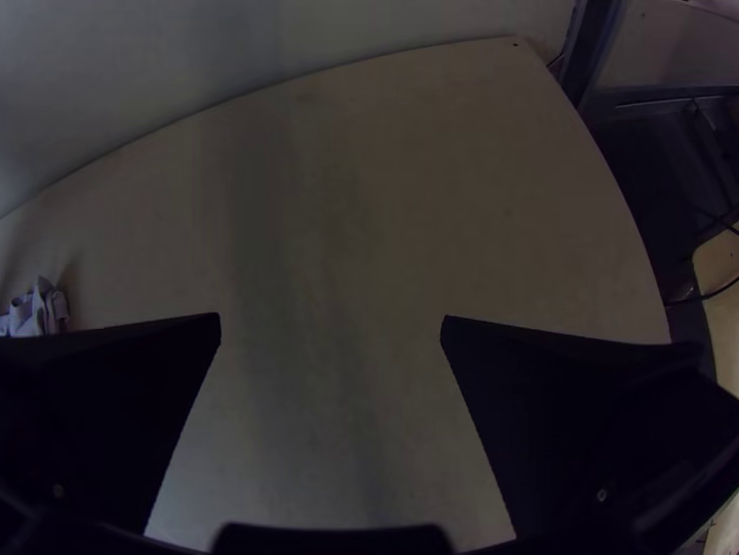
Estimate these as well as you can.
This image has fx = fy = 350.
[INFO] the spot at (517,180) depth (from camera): 32 centimetres
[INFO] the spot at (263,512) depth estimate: 26 centimetres
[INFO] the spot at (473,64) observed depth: 36 centimetres
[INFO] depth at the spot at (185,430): 29 centimetres
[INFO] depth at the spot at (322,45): 36 centimetres
